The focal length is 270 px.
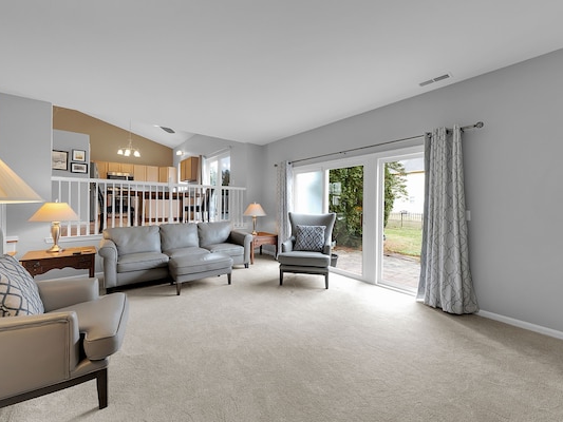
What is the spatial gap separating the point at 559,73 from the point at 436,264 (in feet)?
6.81

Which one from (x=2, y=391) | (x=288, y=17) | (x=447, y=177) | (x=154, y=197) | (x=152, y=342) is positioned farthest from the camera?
(x=154, y=197)

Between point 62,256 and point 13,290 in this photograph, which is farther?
point 62,256

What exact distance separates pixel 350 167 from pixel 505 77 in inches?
85.4

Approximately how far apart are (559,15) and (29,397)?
3.98 m

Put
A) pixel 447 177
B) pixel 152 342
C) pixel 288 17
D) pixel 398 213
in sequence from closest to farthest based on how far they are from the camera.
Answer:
pixel 288 17 < pixel 152 342 < pixel 447 177 < pixel 398 213

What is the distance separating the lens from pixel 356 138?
407cm

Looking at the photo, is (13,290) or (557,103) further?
(557,103)

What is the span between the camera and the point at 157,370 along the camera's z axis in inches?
75.7

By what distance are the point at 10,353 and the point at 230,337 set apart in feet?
4.72

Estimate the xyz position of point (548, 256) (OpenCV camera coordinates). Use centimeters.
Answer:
(244, 42, 231)

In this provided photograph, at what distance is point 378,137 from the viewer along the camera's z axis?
373 cm

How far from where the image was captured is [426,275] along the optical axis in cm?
309

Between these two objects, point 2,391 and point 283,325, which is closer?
point 2,391

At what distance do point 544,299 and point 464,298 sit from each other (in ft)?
2.10

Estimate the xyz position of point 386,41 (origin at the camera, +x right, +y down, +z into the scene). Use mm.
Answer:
(882, -1420, 2190)

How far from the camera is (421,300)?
10.3 ft

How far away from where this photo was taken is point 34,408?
159 centimetres

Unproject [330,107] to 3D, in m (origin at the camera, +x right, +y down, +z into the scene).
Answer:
(0.70, -1.48, 3.75)

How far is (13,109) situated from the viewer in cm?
377

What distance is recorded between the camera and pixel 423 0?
5.67 feet

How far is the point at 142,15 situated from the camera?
202 cm

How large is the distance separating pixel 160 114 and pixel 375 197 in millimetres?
3572
